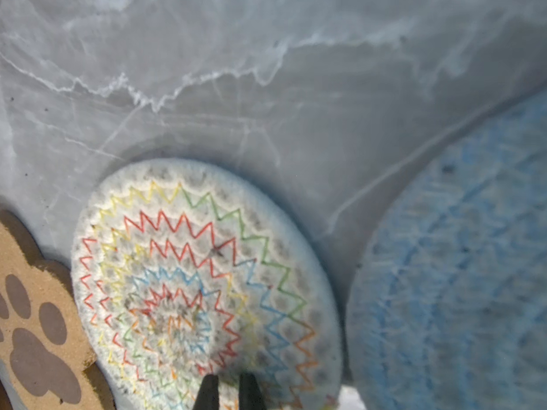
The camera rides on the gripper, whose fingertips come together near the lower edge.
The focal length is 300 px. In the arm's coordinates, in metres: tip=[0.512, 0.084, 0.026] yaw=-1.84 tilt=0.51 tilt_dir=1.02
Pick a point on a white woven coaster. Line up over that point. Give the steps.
White woven coaster: pixel (200, 284)
Spot straight below the gripper: (243, 367)
Offset right in the image ≈ -0.011 m
Offset up in the image ≈ 0.032 m
Image right, in the arm's axes = (cos(yaw), sin(yaw)) = (cos(-1.84), sin(-1.84)) = (-0.266, -0.964)
Image up, in the arm's axes = (-sin(yaw), cos(yaw)) = (0.964, -0.266)
Move = offset right × image right + offset up × image up = -0.011 × (-0.266, -0.964) + 0.032 × (0.964, -0.266) = (0.034, 0.002) m
Goal = tip + move = (0.512, 0.084) + (0.034, 0.002) = (0.546, 0.086) m
Distance to move = √(0.034² + 0.002²) = 0.034 m
Lined up to begin with (within 0.02 m)? 0.034 ≥ 0.02, so no
